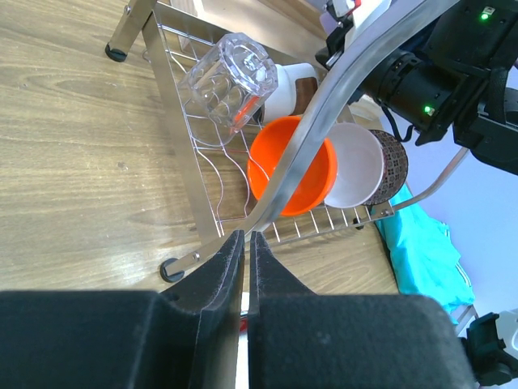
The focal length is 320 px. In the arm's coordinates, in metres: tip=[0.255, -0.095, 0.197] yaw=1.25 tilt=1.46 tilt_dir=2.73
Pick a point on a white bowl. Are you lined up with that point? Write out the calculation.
White bowl: at (358, 150)
Going straight down, the gripper lands at: (118, 308)
Offset right in the image ≈ 0.214 m
Offset up in the image ≈ 0.204 m
Image right, in the arm's axes = (cos(yaw), sin(yaw)) = (cos(1.25), sin(1.25)) = (0.315, 0.949)
Image up, in the arm's axes = (-sin(yaw), cos(yaw)) = (-0.949, 0.315)
Move = offset right × image right + offset up × image up = 0.214 × (0.315, 0.949) + 0.204 × (-0.949, 0.315) = (-0.126, 0.267) m
Target = tip + move = (0.255, -0.095) + (-0.126, 0.267) = (0.129, 0.172) m
Distance to move = √((-0.126)² + 0.267²) = 0.295 m
Lined up (within 0.02 m)? 0.295 ≥ 0.02, so no
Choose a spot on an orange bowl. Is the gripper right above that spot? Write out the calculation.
Orange bowl: at (269, 146)
Going straight down, the gripper lands at: (118, 308)
Offset right in the image ≈ 0.114 m
Offset up in the image ≈ 0.197 m
Image right, in the arm's axes = (cos(yaw), sin(yaw)) = (cos(1.25), sin(1.25)) = (0.315, 0.949)
Image up, in the arm's axes = (-sin(yaw), cos(yaw)) = (-0.949, 0.315)
Move = offset right × image right + offset up × image up = 0.114 × (0.315, 0.949) + 0.197 × (-0.949, 0.315) = (-0.151, 0.170) m
Target = tip + move = (0.255, -0.095) + (-0.151, 0.170) = (0.104, 0.075) m
Distance to move = √((-0.151)² + 0.170²) = 0.227 m
Lined up (within 0.02 m)? 0.227 ≥ 0.02, so no
